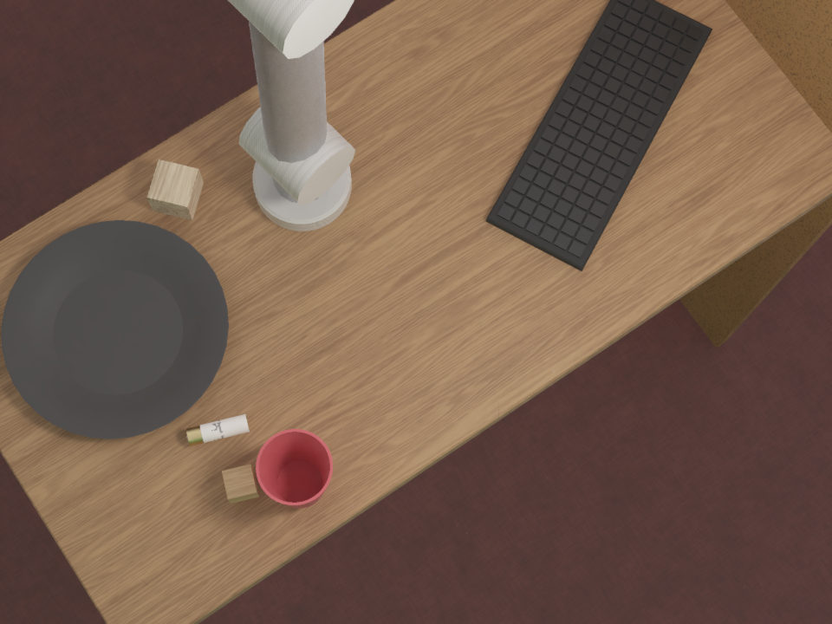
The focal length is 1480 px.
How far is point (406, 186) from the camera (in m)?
1.79
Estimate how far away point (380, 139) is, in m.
1.81
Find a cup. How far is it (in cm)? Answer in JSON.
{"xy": [295, 468], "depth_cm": 169.7}
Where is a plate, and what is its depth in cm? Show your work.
Position in the image: (114, 329)
Edges: (34, 409), (195, 248)
Apparent size = √((195 - 34)² + (409 - 248)²) = 228 px
Physical size ≈ 26.2 cm
Distance from the camera = focal length × physical size / apparent size = 1480 × 26.2 / 228 = 170.1 cm
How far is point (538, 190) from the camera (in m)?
1.78
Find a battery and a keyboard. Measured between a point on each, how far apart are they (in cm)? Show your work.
Battery: pixel (217, 430), depth ≈ 169.0 cm
Keyboard: pixel (599, 128), depth ≈ 180.2 cm
Difference in the image plane ≈ 57.4 cm
Depth difference = 180.2 - 169.0 = 11.2 cm
Distance = √(difference in the image plane² + depth difference²) = √(57.4² + 11.2²) = 58.5 cm
